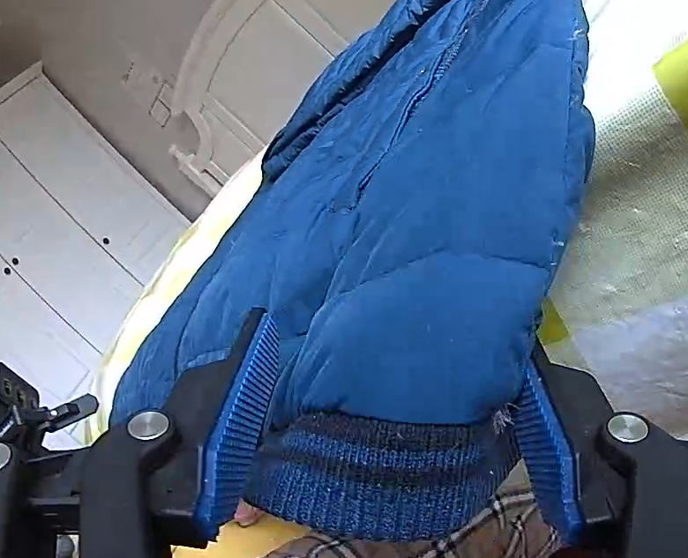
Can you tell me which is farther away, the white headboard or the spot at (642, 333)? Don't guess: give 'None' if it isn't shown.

The white headboard.

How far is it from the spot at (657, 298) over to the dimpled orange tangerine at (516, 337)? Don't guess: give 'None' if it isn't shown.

None

